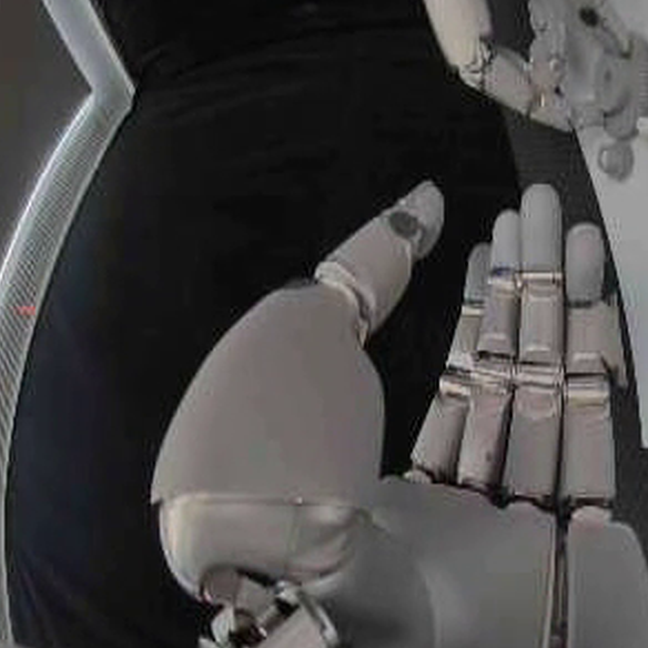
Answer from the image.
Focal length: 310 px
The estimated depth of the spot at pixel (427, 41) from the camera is 93.3cm.
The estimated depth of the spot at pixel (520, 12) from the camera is 26.3cm.
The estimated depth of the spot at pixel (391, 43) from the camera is 97.2cm.
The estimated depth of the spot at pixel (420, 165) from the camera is 75.7cm.
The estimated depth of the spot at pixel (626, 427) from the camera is 14.0cm.
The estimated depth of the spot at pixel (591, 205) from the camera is 18.0cm.
